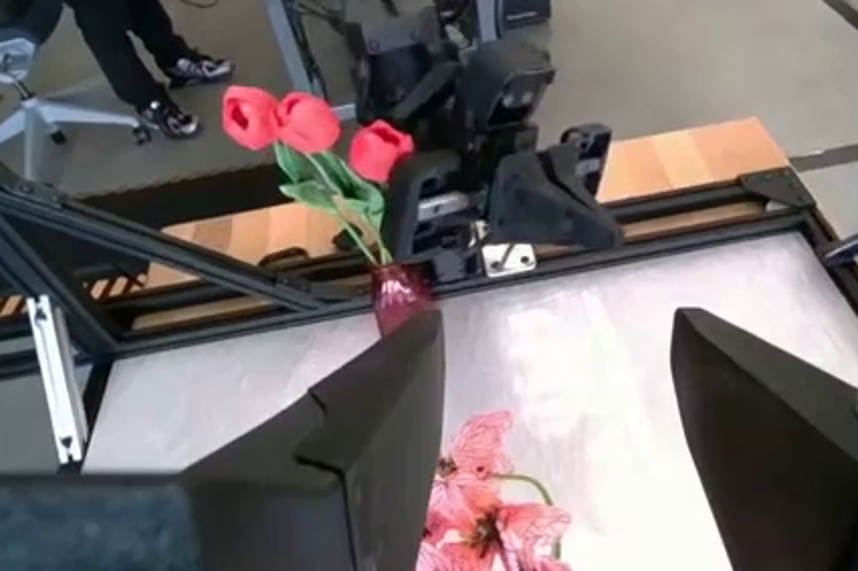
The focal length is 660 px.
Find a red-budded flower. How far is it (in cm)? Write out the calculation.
Position in the image: (380, 142)
Opposite edges: (358, 171), (396, 130)
Span in the image = √((396 − 358)² + (171 − 130)²) = 56 px
Real span ≈ 3.6 cm
Distance = focal length × real span / span in the image = 660 × 3.6 / 56 = 42.4 cm
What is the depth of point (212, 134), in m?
2.330
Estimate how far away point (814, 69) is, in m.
2.241
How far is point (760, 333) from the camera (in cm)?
59.5
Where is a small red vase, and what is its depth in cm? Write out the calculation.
Position in the image: (402, 293)
Opposite edges: (374, 303), (426, 286)
Span in the image = √((426 − 374)² + (303 − 286)²) = 55 px
Real span ≈ 5.0 cm
Distance = focal length × real span / span in the image = 660 × 5.0 / 55 = 60.0 cm
